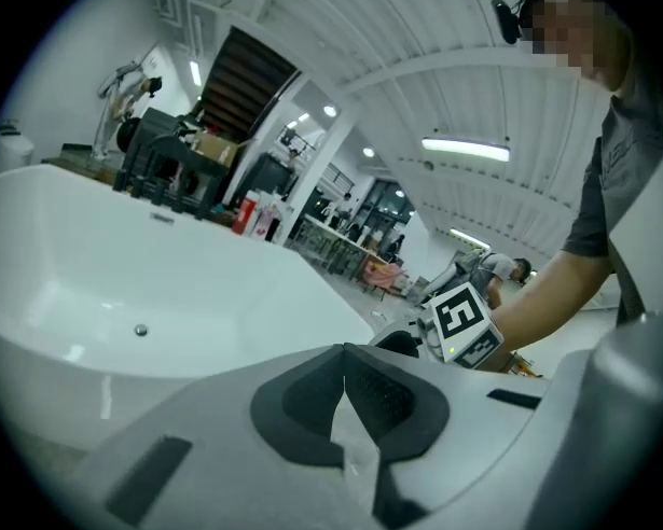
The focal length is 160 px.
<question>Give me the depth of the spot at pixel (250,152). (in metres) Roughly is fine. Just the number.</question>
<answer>1.83</answer>
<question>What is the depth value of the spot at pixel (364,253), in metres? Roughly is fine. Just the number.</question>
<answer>3.57</answer>
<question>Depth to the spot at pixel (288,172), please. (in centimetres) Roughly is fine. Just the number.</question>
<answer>226</answer>
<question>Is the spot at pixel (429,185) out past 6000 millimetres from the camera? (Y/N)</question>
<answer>N.</answer>
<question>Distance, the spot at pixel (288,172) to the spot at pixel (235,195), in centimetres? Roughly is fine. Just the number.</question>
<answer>85</answer>
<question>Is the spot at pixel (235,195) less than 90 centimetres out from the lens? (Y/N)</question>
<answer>N.</answer>
